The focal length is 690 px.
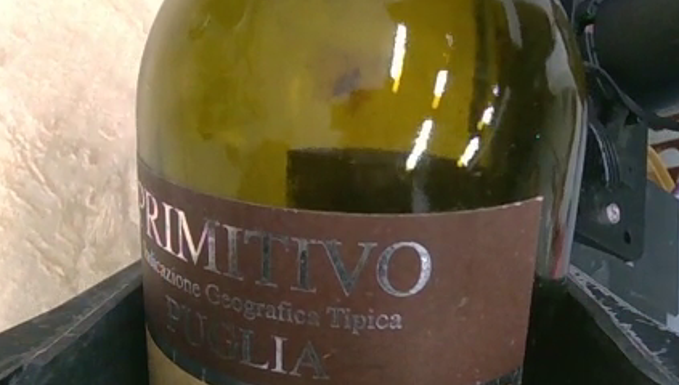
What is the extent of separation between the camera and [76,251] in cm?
18.9

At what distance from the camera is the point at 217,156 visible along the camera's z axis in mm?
90

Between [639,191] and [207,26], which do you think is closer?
[207,26]

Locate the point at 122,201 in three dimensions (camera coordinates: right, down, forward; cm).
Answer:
(-6.0, 0.2, 19.9)

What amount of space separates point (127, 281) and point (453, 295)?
62 mm

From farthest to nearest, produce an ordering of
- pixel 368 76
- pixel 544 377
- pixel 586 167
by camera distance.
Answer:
pixel 586 167 > pixel 544 377 > pixel 368 76

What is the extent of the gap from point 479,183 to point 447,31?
0.79 inches

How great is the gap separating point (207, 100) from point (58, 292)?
115mm

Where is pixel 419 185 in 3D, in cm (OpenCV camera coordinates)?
(1.0, -0.1, 8.7)

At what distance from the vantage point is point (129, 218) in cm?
19.9

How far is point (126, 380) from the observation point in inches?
4.56

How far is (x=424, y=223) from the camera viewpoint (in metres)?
0.088

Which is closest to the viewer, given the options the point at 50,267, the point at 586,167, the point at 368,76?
the point at 368,76

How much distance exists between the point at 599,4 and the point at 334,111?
28.6 cm

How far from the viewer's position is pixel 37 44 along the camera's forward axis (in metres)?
0.191

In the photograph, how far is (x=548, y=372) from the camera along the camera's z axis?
0.115m

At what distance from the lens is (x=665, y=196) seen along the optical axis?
1.185 feet

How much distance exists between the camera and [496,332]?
0.317ft

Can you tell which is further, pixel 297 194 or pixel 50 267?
pixel 50 267

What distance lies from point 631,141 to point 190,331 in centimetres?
29.8

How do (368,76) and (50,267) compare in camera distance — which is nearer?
(368,76)

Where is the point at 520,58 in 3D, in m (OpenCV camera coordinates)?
(0.025, -0.018, 0.092)
